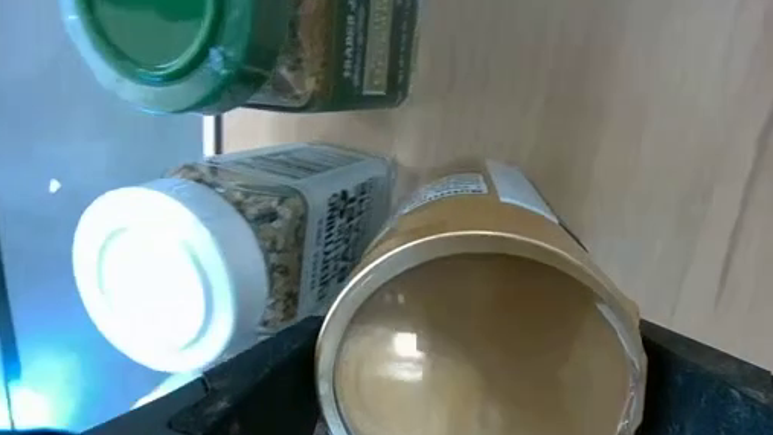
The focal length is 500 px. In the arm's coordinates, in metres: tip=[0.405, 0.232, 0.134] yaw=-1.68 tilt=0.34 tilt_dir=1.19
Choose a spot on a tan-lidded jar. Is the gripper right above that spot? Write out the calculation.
Tan-lidded jar: at (476, 359)
Where the gripper would land: (471, 336)
Error right in the picture ≈ 0.005 m
Error up in the picture ≈ 0.006 m (as if seen from straight overhead; perspective puts the point's pixel below the landing spot)
Picture right, in the arm's axes = (cos(yaw), sin(yaw)) = (cos(-1.68), sin(-1.68)) = (-0.109, -0.994)
Picture up, in the arm's axes = (-sin(yaw), cos(yaw)) = (0.994, -0.109)
Move = error right * picture right + error up * picture up = 0.005 * (-0.109, -0.994) + 0.006 * (0.994, -0.109) = (0.005, -0.006) m
Goal = tip + move = (0.405, 0.232) + (0.005, -0.006) = (0.410, 0.226) m
Length of the move = sqrt(0.005^2 + (-0.006)^2) = 0.008 m
Lined up (within 0.02 m)? 0.008 < 0.02, so yes
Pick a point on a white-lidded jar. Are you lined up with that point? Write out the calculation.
White-lidded jar: at (156, 283)
Where the gripper would land: (471, 336)
Error right in the picture ≈ -0.060 m
Error up in the picture ≈ 0.015 m
Picture right, in the arm's axes = (cos(yaw), sin(yaw)) = (cos(-1.68), sin(-1.68)) = (-0.109, -0.994)
Picture up, in the arm's axes = (-sin(yaw), cos(yaw)) = (0.994, -0.109)
Move = error right * picture right + error up * picture up = -0.060 * (-0.109, -0.994) + 0.015 * (0.994, -0.109) = (0.021, 0.058) m
Goal = tip + move = (0.405, 0.232) + (0.021, 0.058) = (0.426, 0.290) m
Length of the move = sqrt(0.021^2 + 0.058^2) = 0.062 m
Lined up (within 0.02 m)? 0.062 >= 0.02, so no
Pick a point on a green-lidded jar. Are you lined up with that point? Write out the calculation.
Green-lidded jar: at (150, 34)
Where the gripper would land: (471, 336)
Error right in the picture ≈ -0.056 m
Error up in the picture ≈ 0.062 m
Picture right, in the arm's axes = (cos(yaw), sin(yaw)) = (cos(-1.68), sin(-1.68)) = (-0.109, -0.994)
Picture up, in the arm's axes = (-sin(yaw), cos(yaw)) = (0.994, -0.109)
Move = error right * picture right + error up * picture up = -0.056 * (-0.109, -0.994) + 0.062 * (0.994, -0.109) = (0.068, 0.049) m
Goal = tip + move = (0.405, 0.232) + (0.068, 0.049) = (0.473, 0.281) m
Length of the move = sqrt(0.068^2 + 0.049^2) = 0.084 m
Lined up (within 0.02 m)? 0.084 >= 0.02, so no
